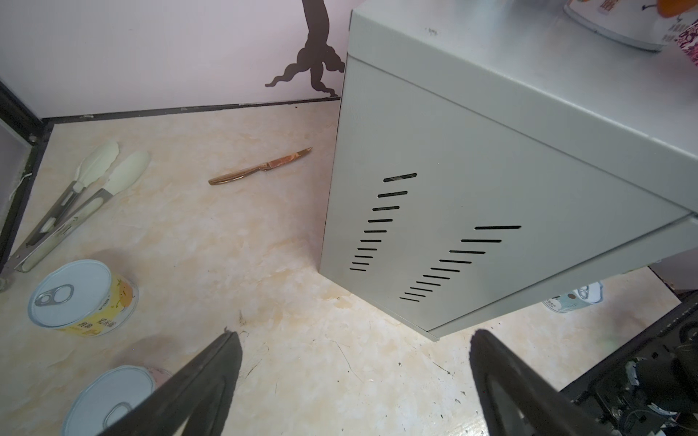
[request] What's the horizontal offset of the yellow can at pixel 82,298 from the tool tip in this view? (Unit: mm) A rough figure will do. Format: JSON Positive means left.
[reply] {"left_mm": 313}
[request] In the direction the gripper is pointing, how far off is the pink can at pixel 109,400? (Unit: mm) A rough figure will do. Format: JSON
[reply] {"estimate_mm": 79}
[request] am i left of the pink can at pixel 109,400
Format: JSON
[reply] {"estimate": false}
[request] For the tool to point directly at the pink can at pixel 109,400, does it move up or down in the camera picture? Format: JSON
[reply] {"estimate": "down"}
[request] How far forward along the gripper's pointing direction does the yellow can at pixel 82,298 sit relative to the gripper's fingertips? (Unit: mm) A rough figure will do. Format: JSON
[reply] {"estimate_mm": 153}
